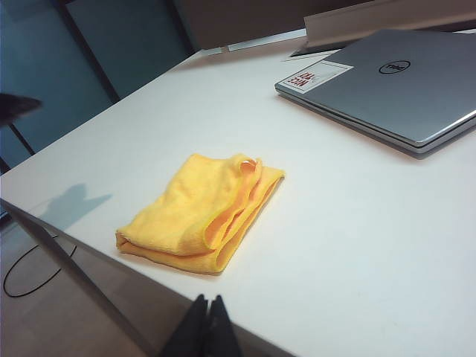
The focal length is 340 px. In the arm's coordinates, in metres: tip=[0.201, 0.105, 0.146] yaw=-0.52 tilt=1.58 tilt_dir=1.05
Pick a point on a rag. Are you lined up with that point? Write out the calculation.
Rag: at (201, 210)
Spot straight below the gripper: below the picture
Gap right in the picture ≈ -0.078 m
Gap up in the picture ≈ 0.220 m
Picture right, in the arm's axes = (cos(yaw), sin(yaw)) = (cos(-0.52), sin(-0.52)) = (0.868, -0.497)
Picture up, in the arm's axes = (-sin(yaw), cos(yaw)) = (0.497, 0.868)
Move = gap right × picture right + gap up × picture up = -0.078 × (0.868, -0.497) + 0.220 × (0.497, 0.868) = (0.042, 0.230) m
Target = tip + move = (0.201, 0.105) + (0.042, 0.230) = (0.243, 0.335) m
Length of the move = √(0.042² + 0.230²) = 0.234 m
Lined up (within 0.02 m)? 0.234 ≥ 0.02, so no
